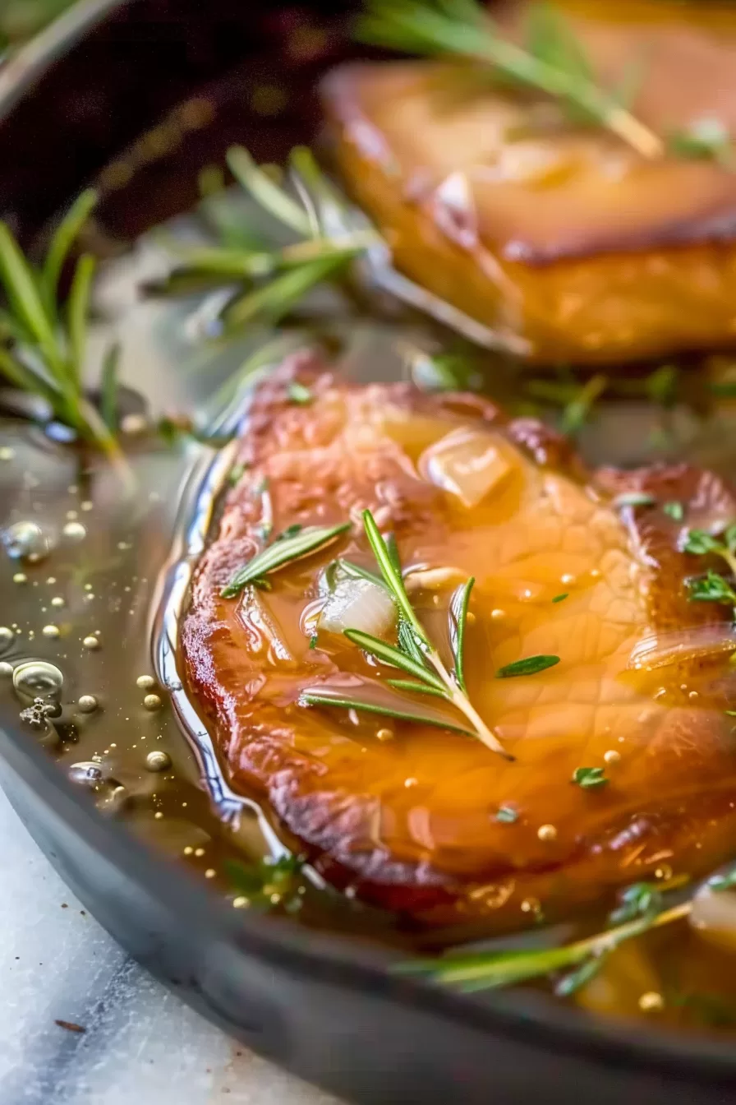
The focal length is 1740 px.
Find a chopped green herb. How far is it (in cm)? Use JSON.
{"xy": [282, 555], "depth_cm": 23.0}
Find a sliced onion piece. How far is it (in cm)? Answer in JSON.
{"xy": [468, 464], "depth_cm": 24.6}
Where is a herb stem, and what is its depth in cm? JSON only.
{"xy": [572, 94], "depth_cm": 28.9}
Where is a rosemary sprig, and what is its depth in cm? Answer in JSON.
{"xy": [411, 649], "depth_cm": 21.7}
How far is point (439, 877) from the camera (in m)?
0.21
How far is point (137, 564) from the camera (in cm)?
24.5
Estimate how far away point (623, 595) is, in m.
0.23
